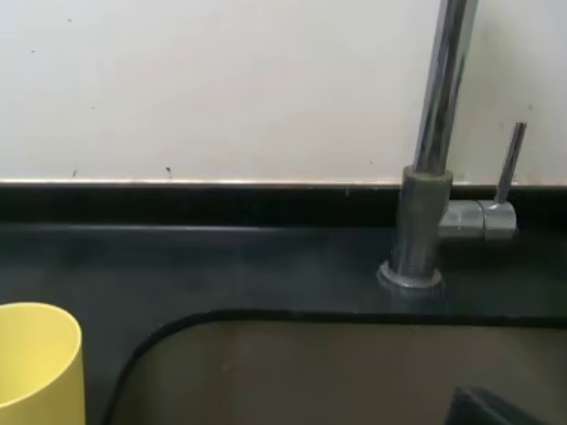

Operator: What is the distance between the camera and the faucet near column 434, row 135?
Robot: 0.386 metres
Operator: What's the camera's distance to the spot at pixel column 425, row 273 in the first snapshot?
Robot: 0.425 metres
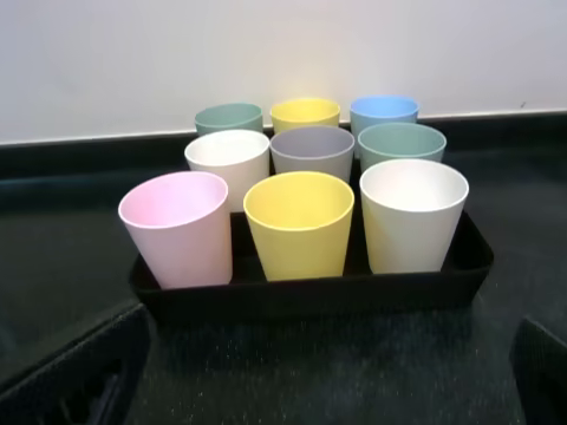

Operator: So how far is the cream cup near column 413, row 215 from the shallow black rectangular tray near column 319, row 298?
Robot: 0.087 metres
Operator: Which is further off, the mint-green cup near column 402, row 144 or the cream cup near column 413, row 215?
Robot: the mint-green cup
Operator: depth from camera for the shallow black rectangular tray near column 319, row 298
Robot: 0.269 metres
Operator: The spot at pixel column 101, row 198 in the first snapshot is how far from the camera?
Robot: 0.487 metres
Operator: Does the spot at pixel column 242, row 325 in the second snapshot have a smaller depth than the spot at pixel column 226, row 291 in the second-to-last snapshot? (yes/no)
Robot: yes
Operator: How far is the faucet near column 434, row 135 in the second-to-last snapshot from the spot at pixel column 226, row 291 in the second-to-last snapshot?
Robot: 0.203 metres
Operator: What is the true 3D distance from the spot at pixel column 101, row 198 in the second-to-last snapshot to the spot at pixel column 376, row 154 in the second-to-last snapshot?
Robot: 0.282 metres
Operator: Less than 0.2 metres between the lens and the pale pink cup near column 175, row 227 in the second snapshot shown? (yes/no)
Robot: no
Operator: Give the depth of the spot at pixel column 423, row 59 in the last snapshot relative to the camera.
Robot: 0.438 metres
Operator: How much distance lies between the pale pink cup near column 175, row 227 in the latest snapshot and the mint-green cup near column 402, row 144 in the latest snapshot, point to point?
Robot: 0.222 metres
